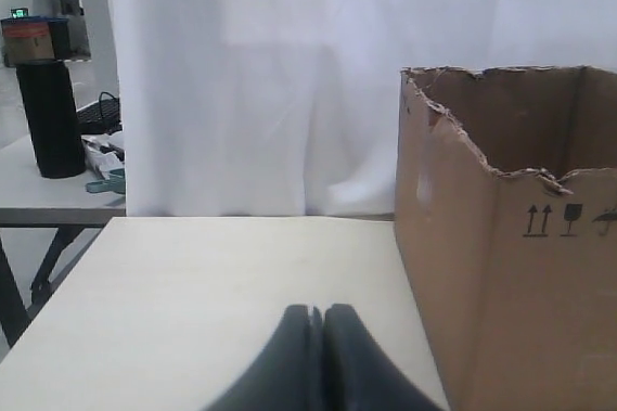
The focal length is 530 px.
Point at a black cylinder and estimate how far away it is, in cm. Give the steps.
Pixel: (42, 78)
Opposite edges: (39, 60), (66, 177)
Size in the image = √((66 − 39)² + (177 − 60)²) = 120 px
Actual size ≈ 19.0 cm
Distance from the camera = focal length × actual size / size in the image = 530 × 19.0 / 120 = 83.9 cm
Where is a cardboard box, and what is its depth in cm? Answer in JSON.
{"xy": [537, 178], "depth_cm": 30.1}
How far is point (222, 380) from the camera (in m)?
0.44
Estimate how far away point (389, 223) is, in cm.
69.7
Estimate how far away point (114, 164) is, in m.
0.94
